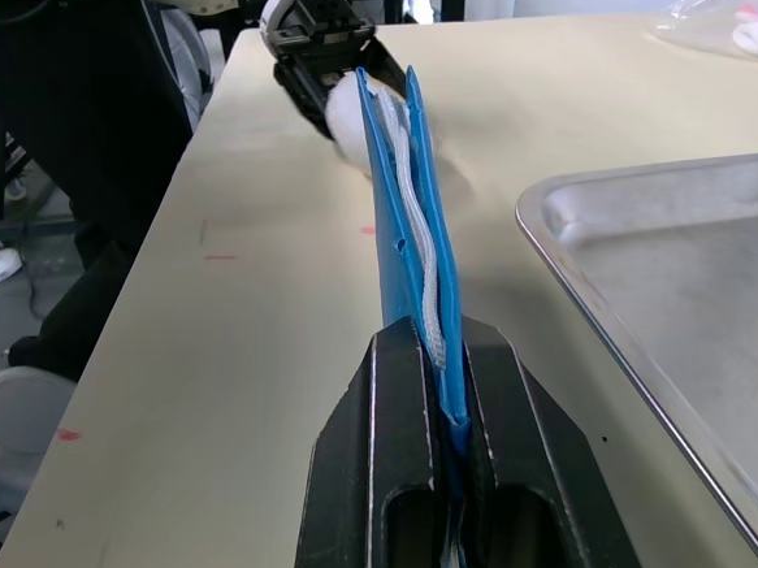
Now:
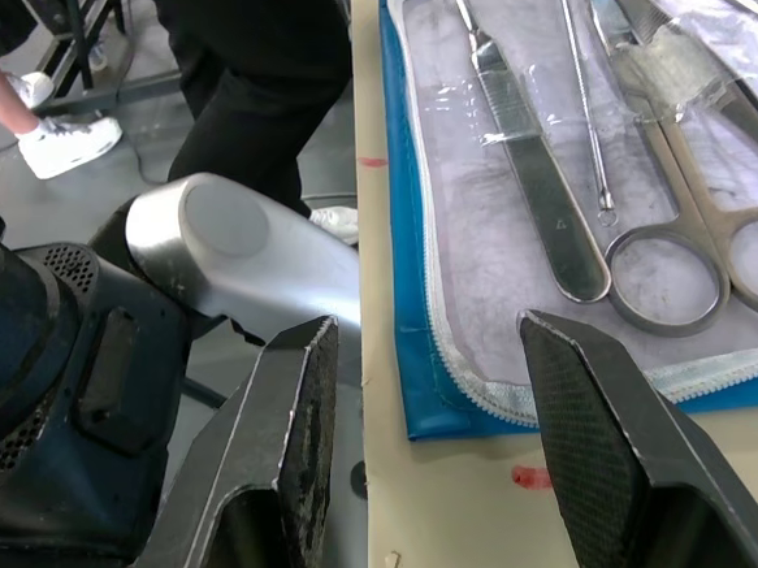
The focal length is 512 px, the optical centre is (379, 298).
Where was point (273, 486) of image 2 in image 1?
on the gripper
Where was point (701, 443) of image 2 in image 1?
on the gripper
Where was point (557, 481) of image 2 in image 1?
on the gripper
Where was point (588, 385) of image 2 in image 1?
on the gripper
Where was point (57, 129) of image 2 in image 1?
out of view
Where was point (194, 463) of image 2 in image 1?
on the gripper
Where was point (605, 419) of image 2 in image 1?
on the gripper
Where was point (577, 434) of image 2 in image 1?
on the gripper
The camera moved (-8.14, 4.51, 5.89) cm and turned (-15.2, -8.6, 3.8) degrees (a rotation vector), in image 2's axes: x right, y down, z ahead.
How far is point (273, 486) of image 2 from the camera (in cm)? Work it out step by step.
Same point in image 1: it moves with the camera, so can't triangulate
Depth ≈ 5.6 cm
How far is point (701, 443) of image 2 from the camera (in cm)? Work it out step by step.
Same point in image 1: it moves with the camera, so can't triangulate
Depth ≈ 6.0 cm
